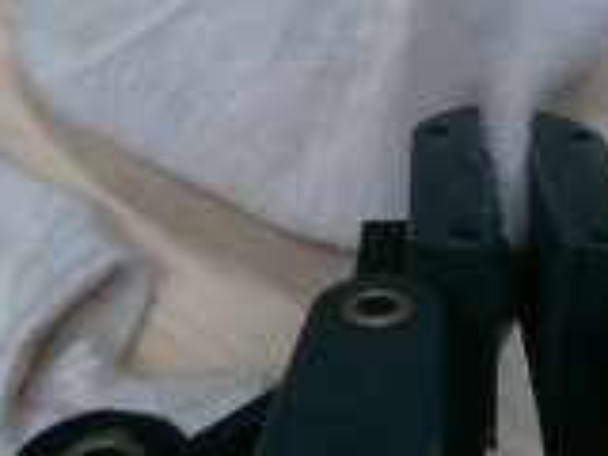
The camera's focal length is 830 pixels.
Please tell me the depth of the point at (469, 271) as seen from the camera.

7.6 cm from the camera.

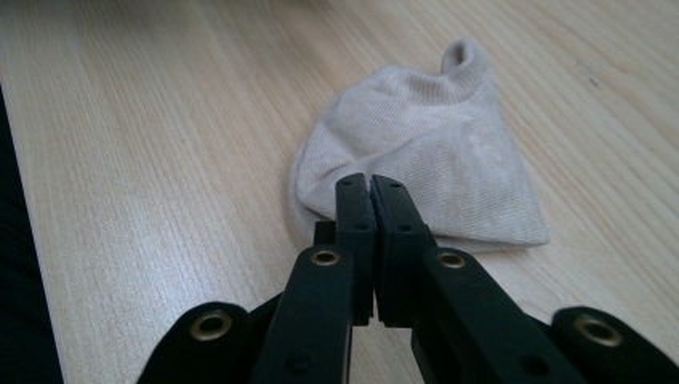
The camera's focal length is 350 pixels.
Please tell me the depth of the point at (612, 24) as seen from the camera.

19.2 cm from the camera.

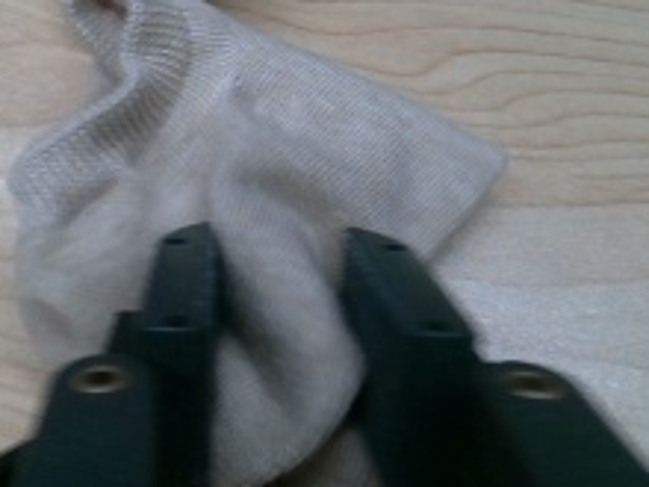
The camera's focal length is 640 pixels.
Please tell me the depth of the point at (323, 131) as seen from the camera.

11.3 cm from the camera.

